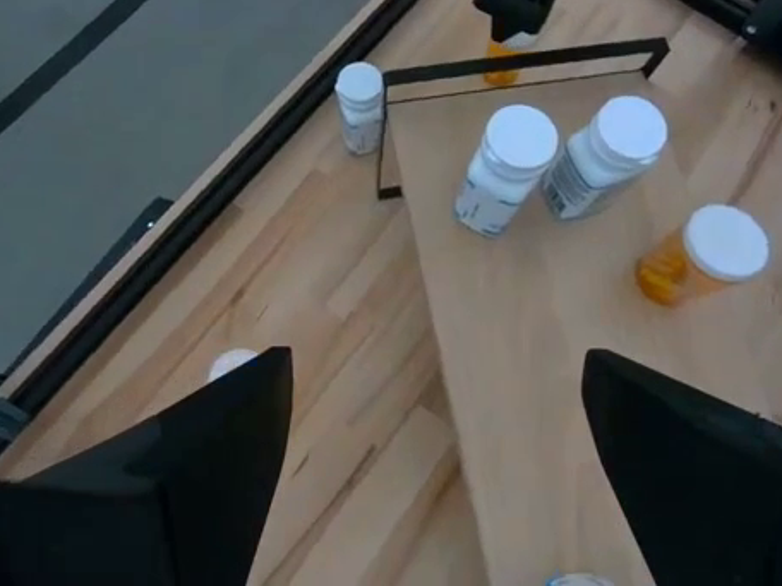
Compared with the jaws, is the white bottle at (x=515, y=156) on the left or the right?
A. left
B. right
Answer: B
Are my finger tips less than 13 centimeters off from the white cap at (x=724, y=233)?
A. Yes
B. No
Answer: B
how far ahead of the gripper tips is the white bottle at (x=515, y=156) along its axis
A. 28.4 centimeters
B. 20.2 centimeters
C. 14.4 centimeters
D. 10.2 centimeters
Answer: B
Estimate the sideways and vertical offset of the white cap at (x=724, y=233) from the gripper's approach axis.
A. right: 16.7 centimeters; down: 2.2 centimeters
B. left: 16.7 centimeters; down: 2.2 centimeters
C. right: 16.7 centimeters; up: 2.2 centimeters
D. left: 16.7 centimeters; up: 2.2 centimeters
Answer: A
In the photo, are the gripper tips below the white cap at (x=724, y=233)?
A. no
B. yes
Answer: B
